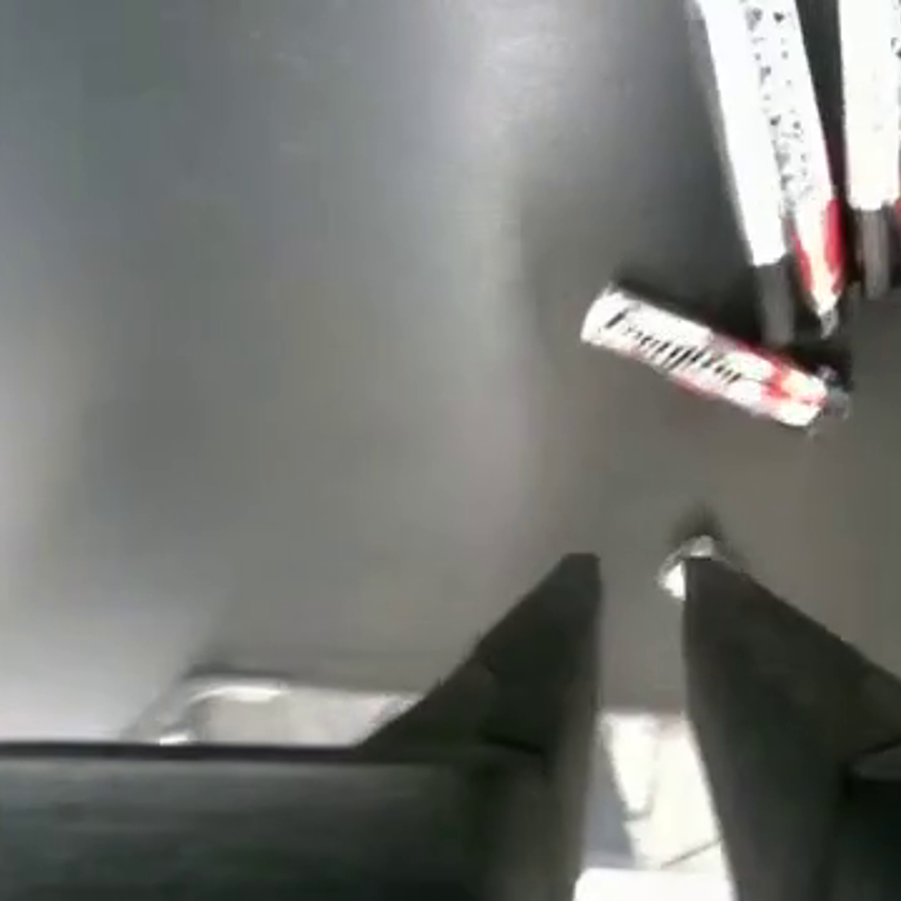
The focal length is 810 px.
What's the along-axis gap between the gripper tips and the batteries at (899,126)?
0.017 metres.
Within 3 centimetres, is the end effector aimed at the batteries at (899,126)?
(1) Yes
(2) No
2
